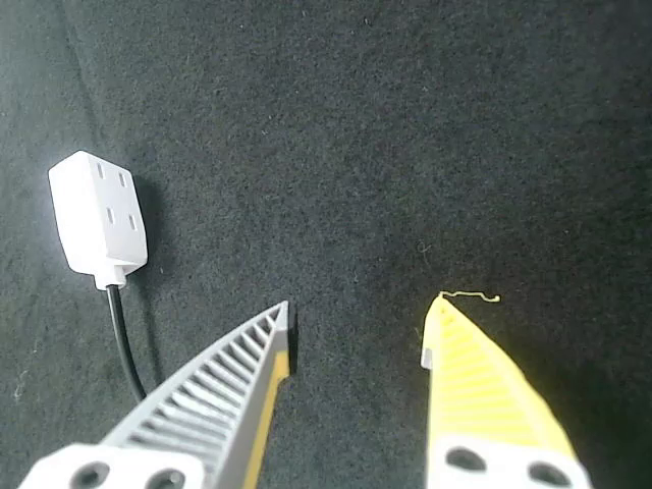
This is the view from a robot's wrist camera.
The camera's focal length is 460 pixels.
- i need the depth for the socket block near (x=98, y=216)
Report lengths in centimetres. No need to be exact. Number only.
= 19
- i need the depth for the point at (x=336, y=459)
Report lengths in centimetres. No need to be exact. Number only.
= 15
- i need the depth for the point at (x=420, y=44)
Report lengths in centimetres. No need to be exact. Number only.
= 18
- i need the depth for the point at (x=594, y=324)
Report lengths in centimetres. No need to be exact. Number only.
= 13
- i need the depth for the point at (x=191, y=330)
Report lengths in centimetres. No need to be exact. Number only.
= 19
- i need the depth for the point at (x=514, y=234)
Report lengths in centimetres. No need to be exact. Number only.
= 15
